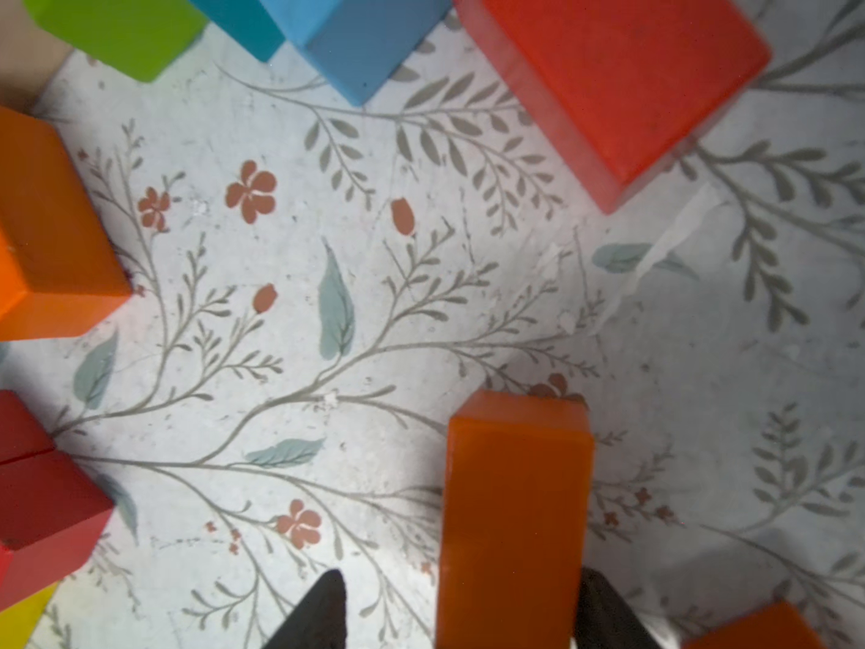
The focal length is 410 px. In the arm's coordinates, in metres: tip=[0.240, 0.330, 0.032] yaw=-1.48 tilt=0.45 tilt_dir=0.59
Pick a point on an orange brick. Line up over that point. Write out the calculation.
Orange brick: at (514, 540)
Spot straight below the gripper: (468, 595)
Gap right in the picture ≈ 0.012 m
Gap up in the picture ≈ 0.018 m
Picture right, in the arm's axes = (cos(yaw), sin(yaw)) = (cos(-1.48), sin(-1.48)) = (0.091, -0.996)
Picture up, in the arm's axes = (-sin(yaw), cos(yaw)) = (0.996, 0.091)
Move = gap right * picture right + gap up * picture up = 0.012 * (0.091, -0.996) + 0.018 * (0.996, 0.091) = (0.019, -0.010) m
New position = tip + move = (0.240, 0.330) + (0.019, -0.010) = (0.259, 0.320) m
Distance to move = sqrt(0.019^2 + (-0.010)^2) = 0.021 m
Already lined up (within 0.02 m)? 0.021 >= 0.02, so no
